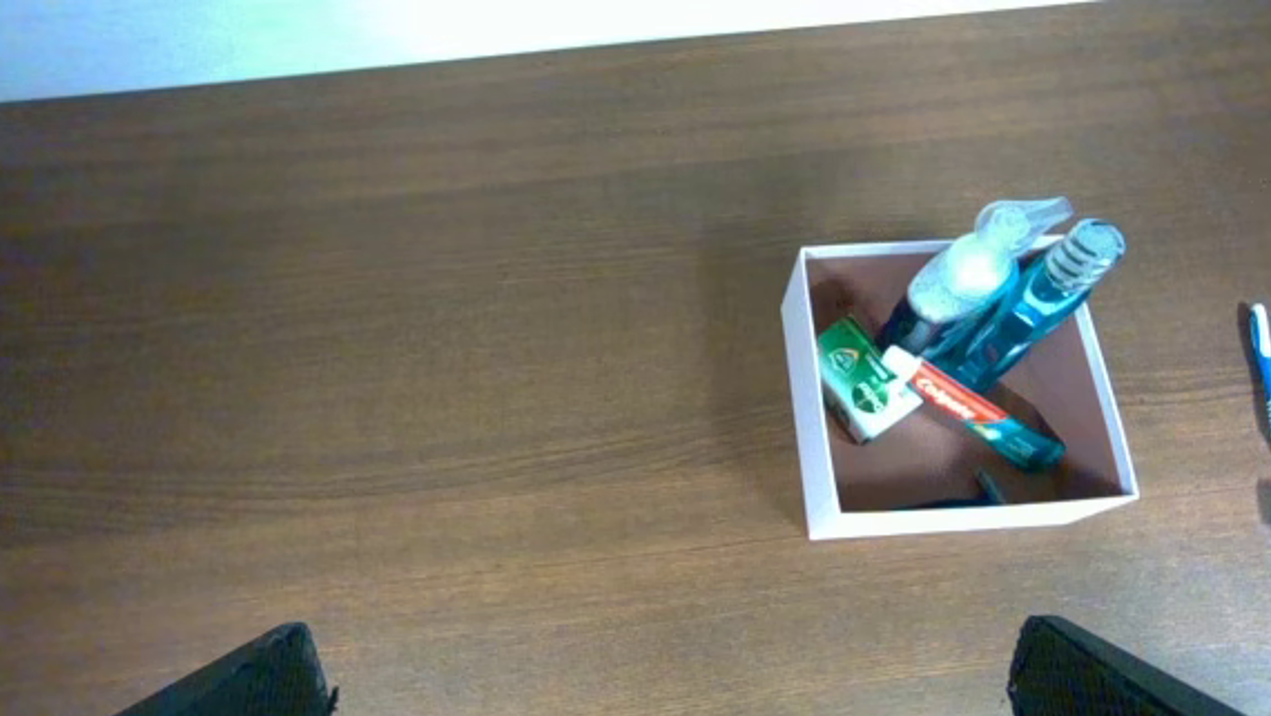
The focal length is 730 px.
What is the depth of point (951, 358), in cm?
53.4
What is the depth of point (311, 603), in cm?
51.4
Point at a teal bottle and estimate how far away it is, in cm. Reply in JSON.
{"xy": [1060, 277], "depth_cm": 43.2}
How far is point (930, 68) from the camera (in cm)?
68.1
